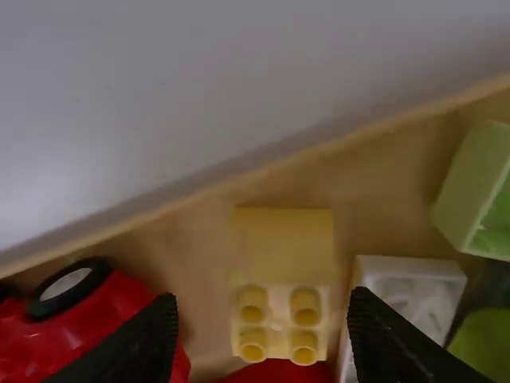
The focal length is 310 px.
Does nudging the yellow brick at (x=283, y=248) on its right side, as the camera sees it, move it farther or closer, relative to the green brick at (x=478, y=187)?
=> farther
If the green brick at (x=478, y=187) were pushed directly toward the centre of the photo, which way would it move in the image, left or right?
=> left
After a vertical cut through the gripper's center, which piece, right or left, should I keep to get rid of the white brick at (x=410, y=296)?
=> left
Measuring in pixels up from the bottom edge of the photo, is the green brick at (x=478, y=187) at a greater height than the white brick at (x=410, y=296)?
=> yes
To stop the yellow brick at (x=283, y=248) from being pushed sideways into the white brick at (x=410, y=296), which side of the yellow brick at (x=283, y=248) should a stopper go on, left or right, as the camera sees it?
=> right
